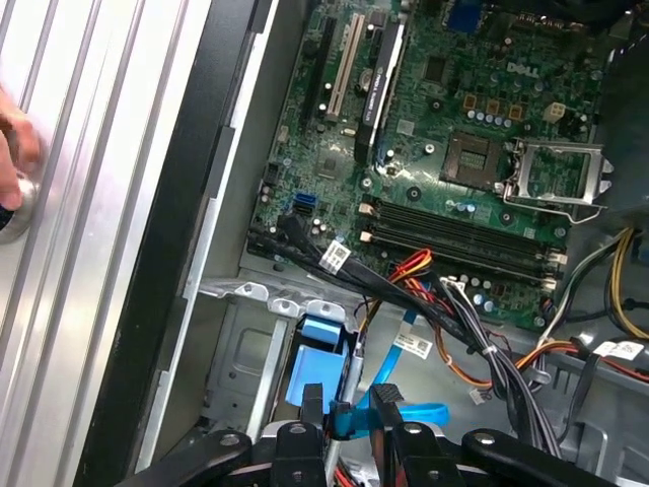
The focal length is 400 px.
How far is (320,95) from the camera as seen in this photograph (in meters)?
0.324

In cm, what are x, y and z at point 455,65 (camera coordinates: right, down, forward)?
(10.9, -14.9, 32.6)

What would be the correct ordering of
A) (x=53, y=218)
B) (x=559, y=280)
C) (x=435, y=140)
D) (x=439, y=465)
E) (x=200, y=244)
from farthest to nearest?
(x=53, y=218) > (x=435, y=140) > (x=559, y=280) > (x=200, y=244) > (x=439, y=465)

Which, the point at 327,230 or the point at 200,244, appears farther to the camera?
the point at 327,230

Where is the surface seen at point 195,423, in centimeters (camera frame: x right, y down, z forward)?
(-9.9, 13.7, 31.2)

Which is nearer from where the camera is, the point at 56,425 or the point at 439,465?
the point at 439,465

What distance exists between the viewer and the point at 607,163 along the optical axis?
0.288 metres

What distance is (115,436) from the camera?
16.2 centimetres

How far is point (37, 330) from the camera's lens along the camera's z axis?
1.136 feet

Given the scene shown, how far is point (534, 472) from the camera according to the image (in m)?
0.095

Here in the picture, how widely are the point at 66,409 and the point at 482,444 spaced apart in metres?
0.363

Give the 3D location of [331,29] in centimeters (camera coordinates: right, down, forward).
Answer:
(0.7, -17.8, 32.6)

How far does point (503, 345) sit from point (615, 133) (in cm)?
18.0

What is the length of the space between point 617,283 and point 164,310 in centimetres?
30.1

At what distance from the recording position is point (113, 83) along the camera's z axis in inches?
14.05

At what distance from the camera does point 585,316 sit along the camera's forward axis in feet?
1.035

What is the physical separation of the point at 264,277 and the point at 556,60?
29.6cm

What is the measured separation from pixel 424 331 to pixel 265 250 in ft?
0.439

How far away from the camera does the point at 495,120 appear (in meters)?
0.319

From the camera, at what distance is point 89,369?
343 mm

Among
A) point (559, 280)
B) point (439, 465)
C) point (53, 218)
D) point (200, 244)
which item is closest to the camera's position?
point (439, 465)

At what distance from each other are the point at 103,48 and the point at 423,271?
0.342 metres

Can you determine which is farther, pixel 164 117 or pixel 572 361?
pixel 164 117
